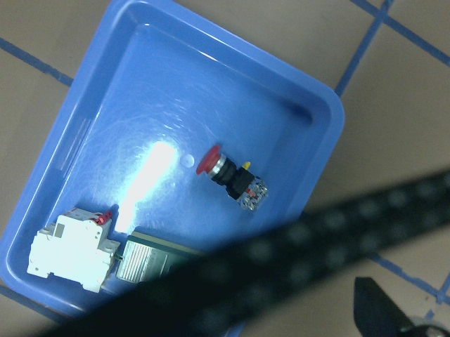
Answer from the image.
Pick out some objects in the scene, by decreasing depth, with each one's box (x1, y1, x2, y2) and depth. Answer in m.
blue plastic tray: [0, 0, 344, 316], 0.342 m
white circuit breaker: [27, 208, 120, 293], 0.310 m

